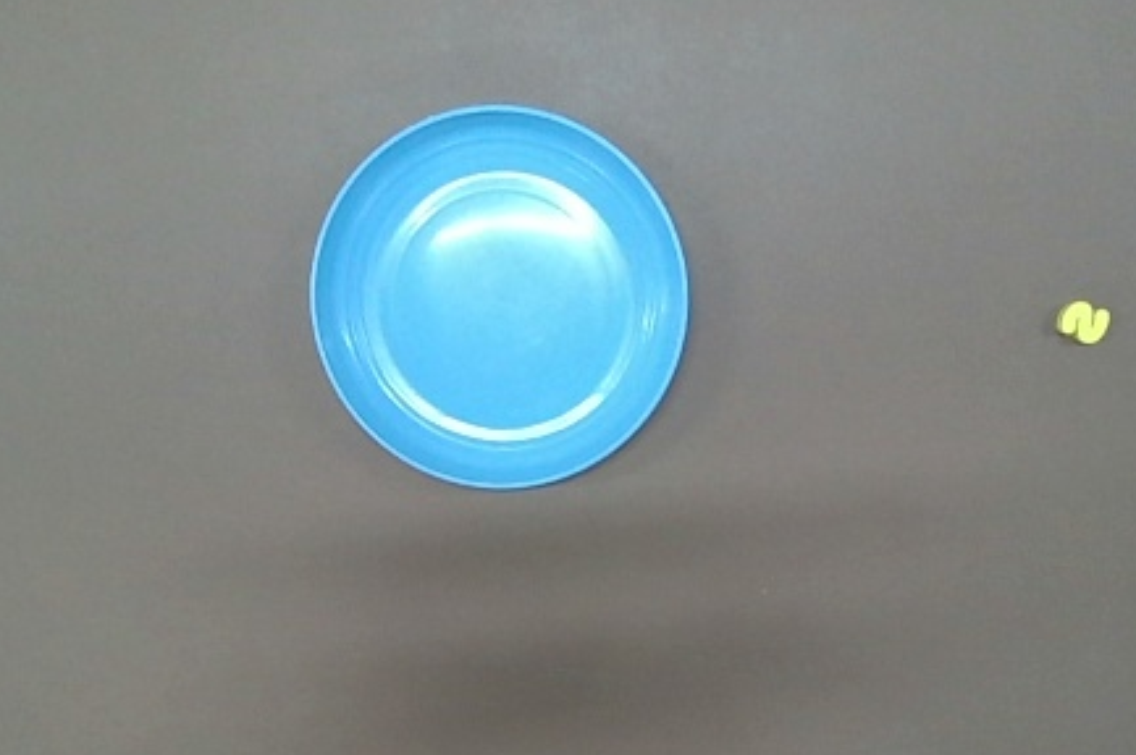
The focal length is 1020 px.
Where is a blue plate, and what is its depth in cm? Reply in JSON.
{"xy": [499, 281], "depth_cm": 54.4}
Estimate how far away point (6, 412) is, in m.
0.57
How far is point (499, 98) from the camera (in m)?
0.53
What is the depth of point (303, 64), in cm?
53.1
